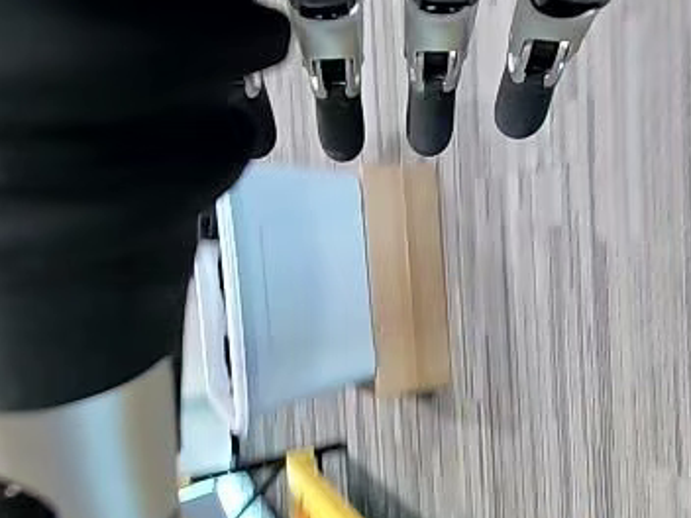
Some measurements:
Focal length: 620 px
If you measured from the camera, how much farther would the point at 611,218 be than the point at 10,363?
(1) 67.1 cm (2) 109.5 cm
1
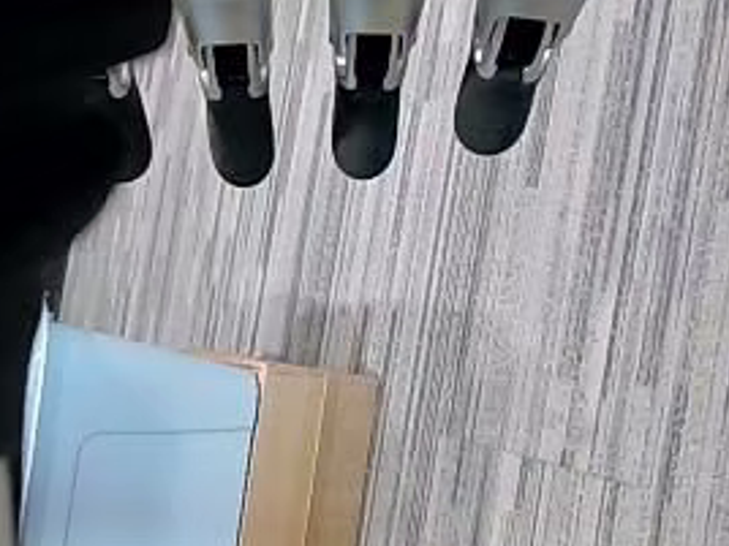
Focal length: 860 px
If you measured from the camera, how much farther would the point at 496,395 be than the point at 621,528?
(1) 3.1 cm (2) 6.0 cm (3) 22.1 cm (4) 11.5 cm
4
